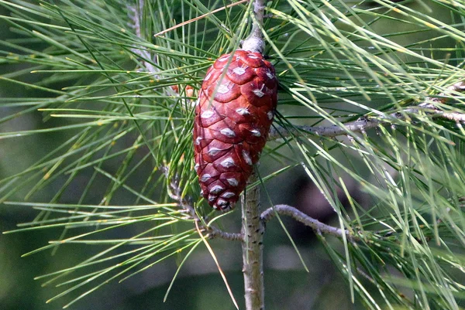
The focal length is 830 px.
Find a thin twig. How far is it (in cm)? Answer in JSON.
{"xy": [302, 219], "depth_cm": 53.4}
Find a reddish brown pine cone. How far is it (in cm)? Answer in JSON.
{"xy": [232, 124], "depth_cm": 42.2}
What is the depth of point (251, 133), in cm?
42.3
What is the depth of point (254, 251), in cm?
52.1
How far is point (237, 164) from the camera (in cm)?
42.8
